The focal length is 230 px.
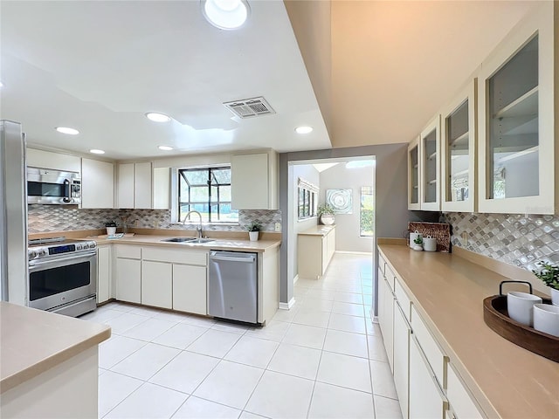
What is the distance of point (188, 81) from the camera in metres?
1.32

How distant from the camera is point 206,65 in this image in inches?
46.1

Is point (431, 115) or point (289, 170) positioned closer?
point (431, 115)

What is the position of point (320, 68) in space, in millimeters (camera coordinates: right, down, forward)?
(303, -1031, 1681)

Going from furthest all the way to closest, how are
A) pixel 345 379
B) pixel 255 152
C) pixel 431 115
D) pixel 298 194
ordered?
1. pixel 298 194
2. pixel 255 152
3. pixel 431 115
4. pixel 345 379

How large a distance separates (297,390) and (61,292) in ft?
9.24

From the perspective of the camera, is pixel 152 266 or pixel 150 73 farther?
pixel 152 266

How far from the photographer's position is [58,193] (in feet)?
9.72

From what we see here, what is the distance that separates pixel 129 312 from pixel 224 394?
2036 millimetres

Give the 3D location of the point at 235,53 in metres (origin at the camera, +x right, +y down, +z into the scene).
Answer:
(-0.20, -0.72, 1.07)

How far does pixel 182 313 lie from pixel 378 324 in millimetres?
2450

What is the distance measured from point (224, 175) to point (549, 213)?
3.49 metres

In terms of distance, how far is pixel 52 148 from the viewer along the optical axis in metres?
2.91

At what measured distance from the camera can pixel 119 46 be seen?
41.0 inches

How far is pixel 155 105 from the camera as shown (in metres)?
1.65

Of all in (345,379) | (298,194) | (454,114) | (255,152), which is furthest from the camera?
(298,194)

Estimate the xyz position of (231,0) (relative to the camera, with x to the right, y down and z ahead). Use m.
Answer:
(-0.17, -0.75, 0.82)

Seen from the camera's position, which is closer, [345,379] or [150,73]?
[150,73]

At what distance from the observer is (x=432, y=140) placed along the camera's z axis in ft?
6.55

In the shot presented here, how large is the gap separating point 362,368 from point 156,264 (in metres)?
2.65

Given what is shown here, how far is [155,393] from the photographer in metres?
1.70

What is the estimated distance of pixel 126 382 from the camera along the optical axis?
1807 mm

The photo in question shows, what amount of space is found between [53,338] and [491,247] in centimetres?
243
